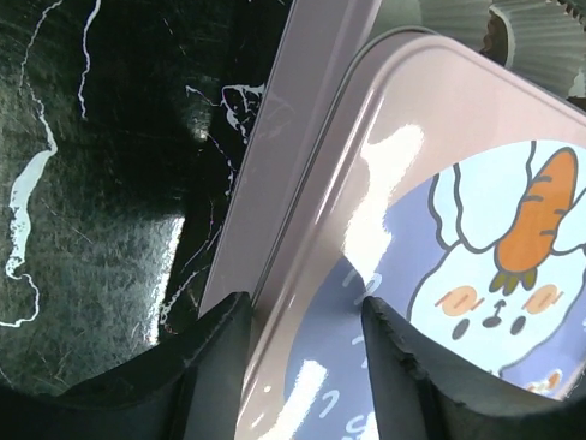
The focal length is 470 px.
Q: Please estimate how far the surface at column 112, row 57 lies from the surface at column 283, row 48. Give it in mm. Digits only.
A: 58
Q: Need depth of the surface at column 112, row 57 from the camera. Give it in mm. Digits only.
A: 158
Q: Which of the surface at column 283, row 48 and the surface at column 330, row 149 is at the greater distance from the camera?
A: surface at column 283, row 48
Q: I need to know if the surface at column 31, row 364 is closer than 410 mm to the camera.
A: yes
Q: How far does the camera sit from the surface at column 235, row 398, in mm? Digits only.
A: 124
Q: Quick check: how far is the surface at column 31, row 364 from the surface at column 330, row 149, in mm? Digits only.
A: 144
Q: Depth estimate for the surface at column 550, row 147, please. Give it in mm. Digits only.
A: 153
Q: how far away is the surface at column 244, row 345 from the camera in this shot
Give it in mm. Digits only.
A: 136
